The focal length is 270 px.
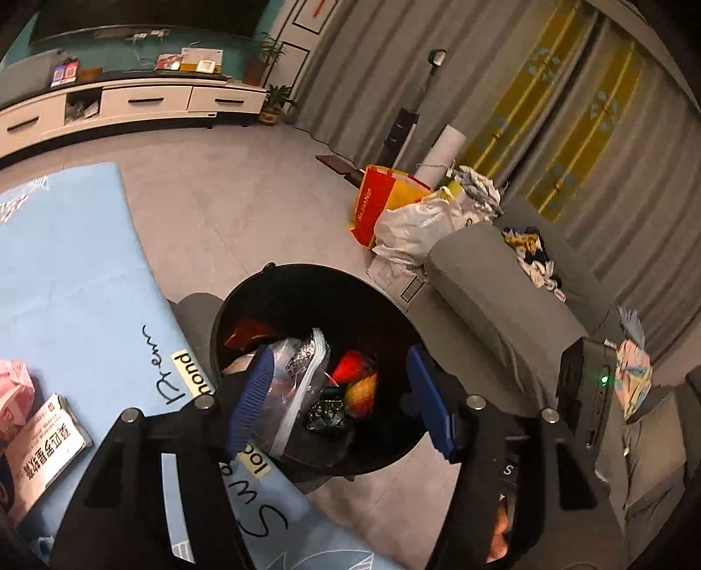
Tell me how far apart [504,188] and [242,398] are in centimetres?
180.2

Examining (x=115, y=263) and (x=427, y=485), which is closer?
(x=115, y=263)

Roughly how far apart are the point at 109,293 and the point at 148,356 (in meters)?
0.073

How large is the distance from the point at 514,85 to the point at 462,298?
1.584 m

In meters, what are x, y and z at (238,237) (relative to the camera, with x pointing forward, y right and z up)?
(0.907, -0.361, 0.160)

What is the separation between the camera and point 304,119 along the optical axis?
7.082ft

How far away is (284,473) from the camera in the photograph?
0.506 feet

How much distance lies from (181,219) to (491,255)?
3.486 ft

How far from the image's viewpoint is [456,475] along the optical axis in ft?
1.946

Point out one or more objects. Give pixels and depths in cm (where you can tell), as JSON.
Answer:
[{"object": "blurred red-and-orange snack wrapper", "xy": [357, 382]}, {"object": "black round trash bin", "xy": [394, 439], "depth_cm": 21.1}, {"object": "clear plastic bag", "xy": [298, 386]}]

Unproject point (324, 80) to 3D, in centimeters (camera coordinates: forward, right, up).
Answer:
(187.7, -12.7, 176.7)

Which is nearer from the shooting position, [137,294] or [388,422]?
[137,294]

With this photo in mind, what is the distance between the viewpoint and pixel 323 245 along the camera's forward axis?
1091 millimetres

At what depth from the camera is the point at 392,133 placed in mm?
1474

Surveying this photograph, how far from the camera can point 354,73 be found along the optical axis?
1.707 metres

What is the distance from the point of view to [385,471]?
0.550 metres

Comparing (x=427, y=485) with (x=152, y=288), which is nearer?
(x=152, y=288)

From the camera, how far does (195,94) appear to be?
47.12 inches
